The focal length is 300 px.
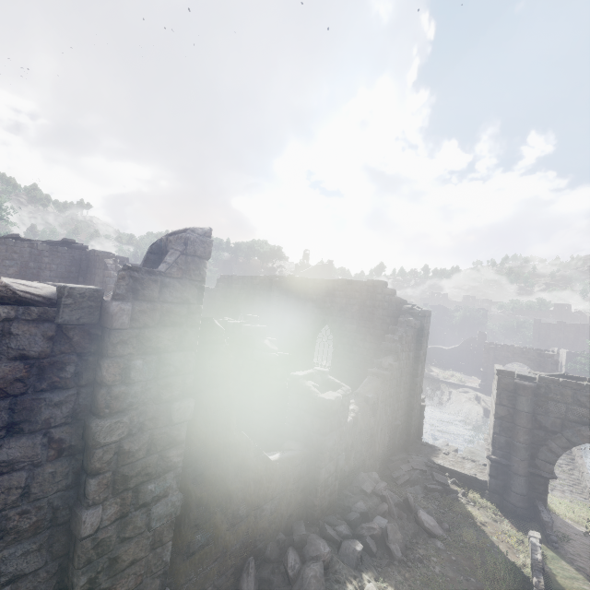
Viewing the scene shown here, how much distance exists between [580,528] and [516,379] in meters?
6.07

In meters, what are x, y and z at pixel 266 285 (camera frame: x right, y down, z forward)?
(-2.19, -0.76, 23.02)

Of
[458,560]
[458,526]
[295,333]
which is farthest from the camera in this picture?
[295,333]

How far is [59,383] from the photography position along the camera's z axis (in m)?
3.49

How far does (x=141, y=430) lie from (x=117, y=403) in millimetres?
571

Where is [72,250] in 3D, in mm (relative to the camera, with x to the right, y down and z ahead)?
(-14940, -3000, 19797)

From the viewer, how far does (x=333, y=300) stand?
19422 mm

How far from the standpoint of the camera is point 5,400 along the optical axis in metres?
3.12

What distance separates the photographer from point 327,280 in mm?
19844

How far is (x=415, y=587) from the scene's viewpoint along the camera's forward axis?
7.04 metres

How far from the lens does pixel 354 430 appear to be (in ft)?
33.7

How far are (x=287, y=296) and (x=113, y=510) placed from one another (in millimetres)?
18203

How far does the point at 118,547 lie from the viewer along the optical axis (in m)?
3.86

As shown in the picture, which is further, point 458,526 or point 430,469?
point 430,469

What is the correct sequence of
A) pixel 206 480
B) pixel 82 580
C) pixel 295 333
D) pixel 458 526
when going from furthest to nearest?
pixel 295 333, pixel 458 526, pixel 206 480, pixel 82 580

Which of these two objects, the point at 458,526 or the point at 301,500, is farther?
the point at 458,526

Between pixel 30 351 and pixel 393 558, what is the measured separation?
9592 millimetres

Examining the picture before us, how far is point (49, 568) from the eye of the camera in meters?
3.52

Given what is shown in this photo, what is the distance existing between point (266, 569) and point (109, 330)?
6.43m

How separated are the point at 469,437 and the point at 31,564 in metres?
33.2

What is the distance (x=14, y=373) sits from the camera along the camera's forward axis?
10.4ft

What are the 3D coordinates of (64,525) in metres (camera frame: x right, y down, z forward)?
(-2.83, 2.81, 3.61)
